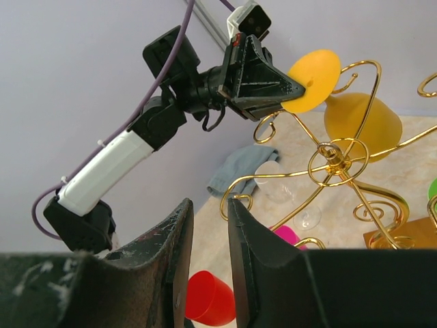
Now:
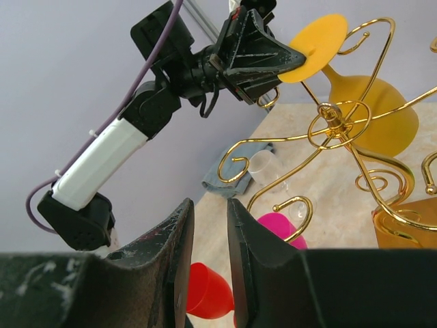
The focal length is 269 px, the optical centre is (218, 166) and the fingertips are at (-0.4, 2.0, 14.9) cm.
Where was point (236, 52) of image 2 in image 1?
[241, 80]
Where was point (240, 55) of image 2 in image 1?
[245, 83]
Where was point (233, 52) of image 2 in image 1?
[238, 80]
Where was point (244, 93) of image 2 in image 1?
[250, 114]
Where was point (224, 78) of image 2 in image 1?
[232, 104]
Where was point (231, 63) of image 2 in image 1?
[237, 91]
